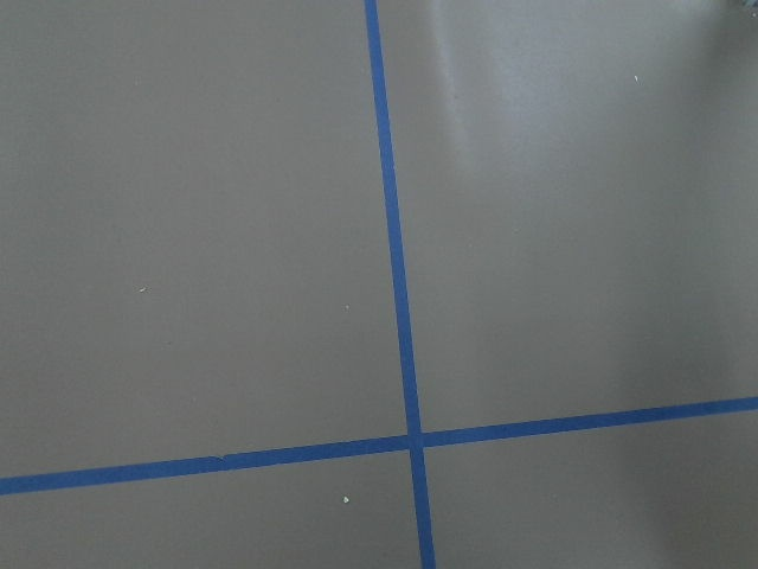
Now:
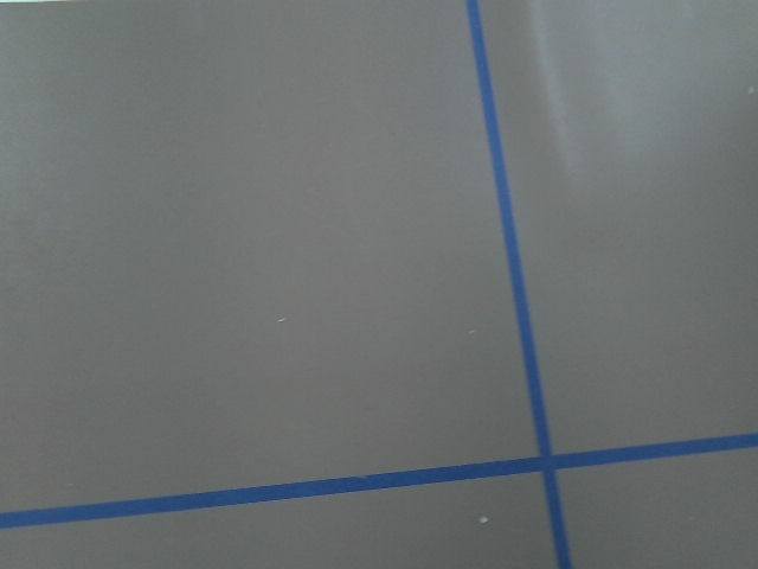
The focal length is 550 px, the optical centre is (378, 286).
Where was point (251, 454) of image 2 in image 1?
[96, 433]
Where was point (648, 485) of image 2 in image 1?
[514, 463]
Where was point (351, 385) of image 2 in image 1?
[211, 360]
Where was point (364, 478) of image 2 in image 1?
[221, 458]
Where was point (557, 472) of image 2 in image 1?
[424, 450]
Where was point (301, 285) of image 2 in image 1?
[162, 252]
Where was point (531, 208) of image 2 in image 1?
[411, 183]
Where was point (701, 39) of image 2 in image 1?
[587, 28]
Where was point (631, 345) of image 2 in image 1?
[504, 324]
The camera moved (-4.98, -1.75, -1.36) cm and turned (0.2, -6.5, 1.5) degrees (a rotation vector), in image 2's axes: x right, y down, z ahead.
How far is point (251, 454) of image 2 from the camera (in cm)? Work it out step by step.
Match in image 1: (96, 433)
Lens distortion: small
Corrected for the turn = (96, 433) rotated by (-0.2, 6.5, -1.5) degrees = (174, 434)
Parallax in x = 174 - 251 = -77 px
Pixels from centre = 174 - 378 = -204 px
Depth = (focal length * move right - pixels from centre * move ahead) / parallax = (550 * (-4.98) - (-204) * (-1.36)) / (-77) = (-2739 - 277.44) / (-77) = -3016.44 / (-77) = 39.2 cm
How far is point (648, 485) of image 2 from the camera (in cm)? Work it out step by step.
Match in image 1: (514, 463)
Lens distortion: small
Corrected for the turn = (514, 463) rotated by (-0.2, 6.5, -1.5) degrees = (587, 467)
Parallax in x = 587 - 648 = -61 px
Pixels from centre = 587 - 378 = 209 px
Depth = (focal length * move right - pixels from centre * move ahead) / parallax = (550 * (-4.98) - 209 * (-1.36)) / (-61) = (-2739 - (-284.24)) / (-61) = -2454.76 / (-61) = 40.2 cm
